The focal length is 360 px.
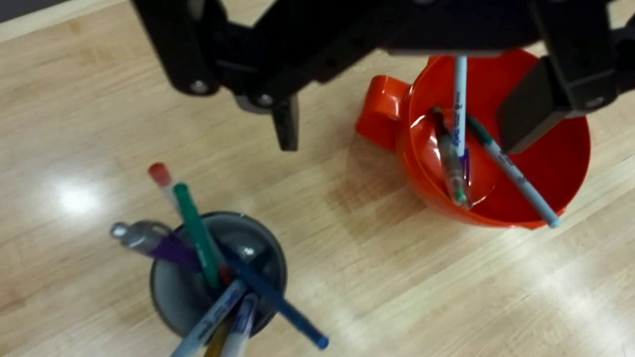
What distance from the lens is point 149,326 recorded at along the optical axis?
0.808 feet

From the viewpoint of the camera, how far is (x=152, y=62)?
300 mm

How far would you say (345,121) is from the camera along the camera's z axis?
0.299 m

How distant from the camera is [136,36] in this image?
0.305 metres

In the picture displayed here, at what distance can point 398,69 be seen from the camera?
1.038 feet

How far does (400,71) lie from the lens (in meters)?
0.316

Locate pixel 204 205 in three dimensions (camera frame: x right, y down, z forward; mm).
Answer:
(-87, 19, 273)

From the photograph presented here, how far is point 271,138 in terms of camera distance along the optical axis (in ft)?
0.971

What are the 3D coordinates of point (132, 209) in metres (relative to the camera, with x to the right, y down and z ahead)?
(-0.137, 0.022, 0.266)

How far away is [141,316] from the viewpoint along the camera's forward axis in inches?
9.72

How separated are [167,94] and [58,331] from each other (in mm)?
183

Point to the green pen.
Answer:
[198, 228]
